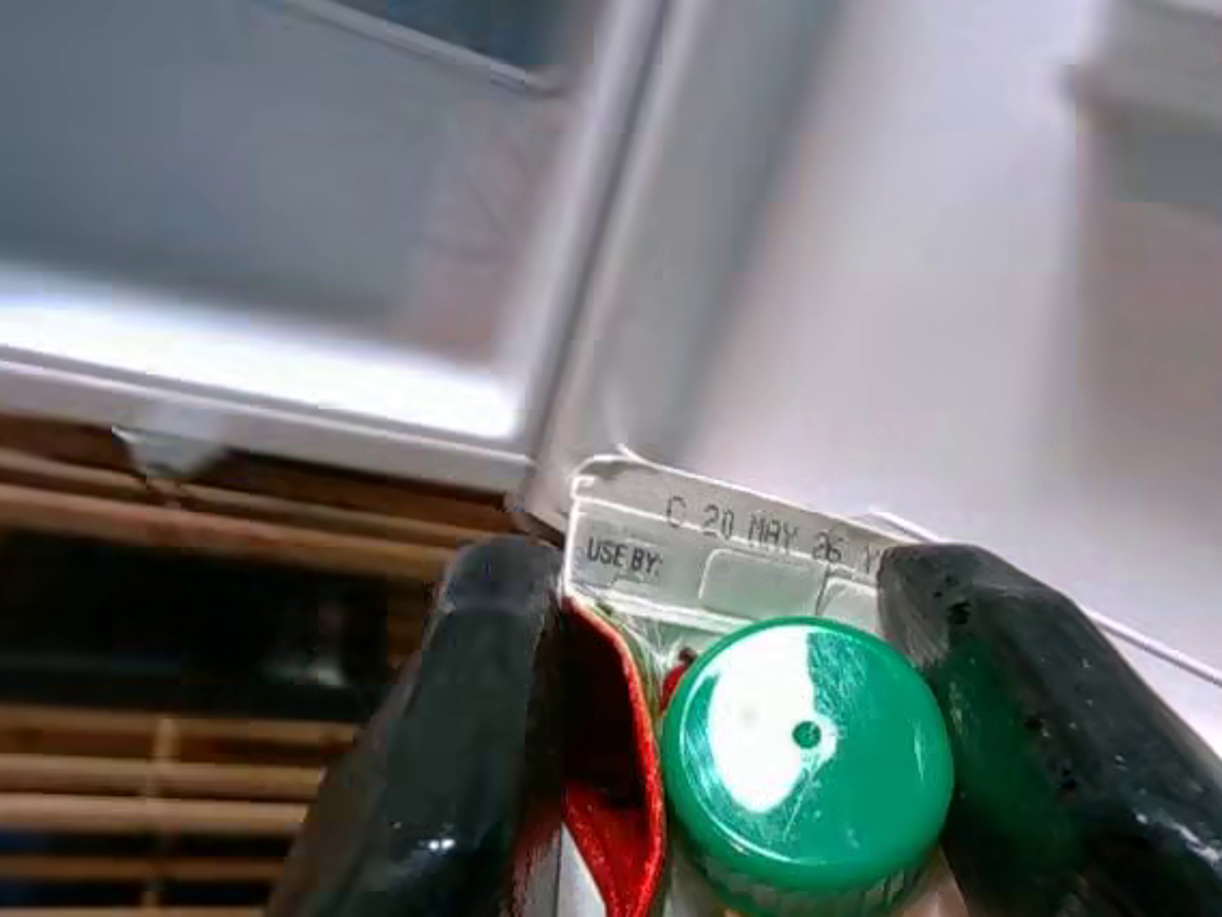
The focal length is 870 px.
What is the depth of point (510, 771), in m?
0.062
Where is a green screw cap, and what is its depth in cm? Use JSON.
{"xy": [803, 776], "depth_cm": 7.6}
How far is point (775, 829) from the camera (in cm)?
7.3
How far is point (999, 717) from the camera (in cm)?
7.0
